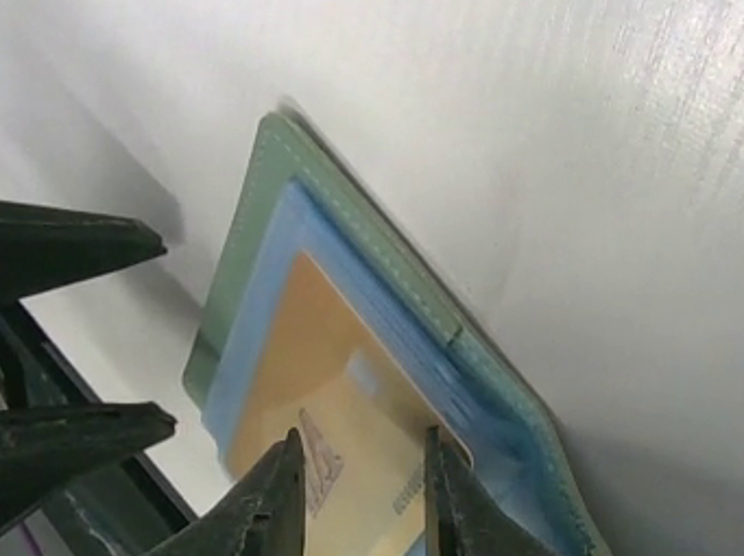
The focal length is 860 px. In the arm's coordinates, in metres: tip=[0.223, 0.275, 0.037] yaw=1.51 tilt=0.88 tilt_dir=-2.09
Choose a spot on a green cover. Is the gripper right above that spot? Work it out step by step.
Green cover: pixel (289, 155)
Where the gripper would land: (425, 425)
Gap right in the picture ≈ -0.044 m
Gap up in the picture ≈ 0.040 m
Picture right, in the arm's axes = (cos(yaw), sin(yaw)) = (cos(1.51), sin(1.51)) = (0.061, 0.998)
Picture up, in the arm's axes = (-sin(yaw), cos(yaw)) = (-0.998, 0.061)
Move = gap right × picture right + gap up × picture up = -0.044 × (0.061, 0.998) + 0.040 × (-0.998, 0.061) = (-0.043, -0.041) m
Target = tip + move = (0.223, 0.275) + (-0.043, -0.041) = (0.180, 0.234) m
Distance to move = √((-0.043)² + (-0.041)²) = 0.059 m
Lined up (within 0.02 m)? 0.059 ≥ 0.02, so no
